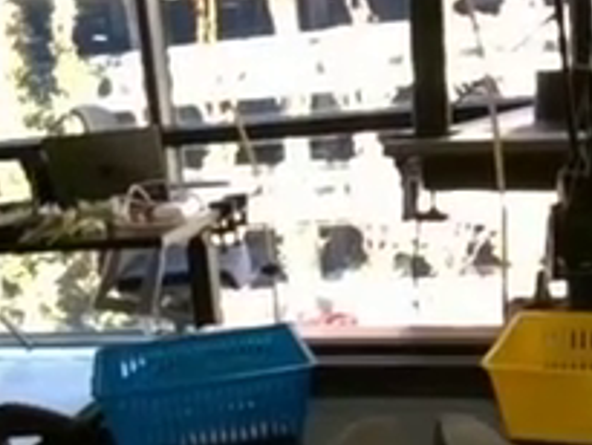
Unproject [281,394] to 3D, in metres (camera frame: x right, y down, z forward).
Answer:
(-0.010, 0.121, 0.651)

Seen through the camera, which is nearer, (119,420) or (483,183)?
(119,420)

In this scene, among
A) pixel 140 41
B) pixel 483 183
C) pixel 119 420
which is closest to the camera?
pixel 119 420

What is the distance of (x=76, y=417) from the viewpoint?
2.164 feet

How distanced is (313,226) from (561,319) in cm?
267.0

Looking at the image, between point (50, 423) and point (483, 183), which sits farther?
point (483, 183)

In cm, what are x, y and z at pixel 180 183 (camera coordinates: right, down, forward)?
(-32.3, -10.5, 264.6)

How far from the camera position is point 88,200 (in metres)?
2.490

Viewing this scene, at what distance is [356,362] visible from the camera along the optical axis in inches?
29.73

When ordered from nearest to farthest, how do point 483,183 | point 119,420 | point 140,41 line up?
point 119,420
point 483,183
point 140,41

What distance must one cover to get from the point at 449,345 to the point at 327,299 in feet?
8.505

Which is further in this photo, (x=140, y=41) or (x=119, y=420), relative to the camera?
(x=140, y=41)

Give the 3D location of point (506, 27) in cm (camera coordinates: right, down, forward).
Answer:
(66.0, -60.5, 298.1)

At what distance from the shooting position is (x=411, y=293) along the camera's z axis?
129.57 inches

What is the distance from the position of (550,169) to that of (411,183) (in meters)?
0.194

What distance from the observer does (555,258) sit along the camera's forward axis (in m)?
0.708

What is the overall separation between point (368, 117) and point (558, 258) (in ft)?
8.371

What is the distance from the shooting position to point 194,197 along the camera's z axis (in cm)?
250.7

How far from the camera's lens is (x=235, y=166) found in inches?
132.72

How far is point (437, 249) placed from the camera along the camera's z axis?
325.0 centimetres

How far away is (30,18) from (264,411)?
3066 millimetres

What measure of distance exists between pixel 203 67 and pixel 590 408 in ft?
9.449

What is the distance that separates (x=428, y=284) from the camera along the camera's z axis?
3275 mm
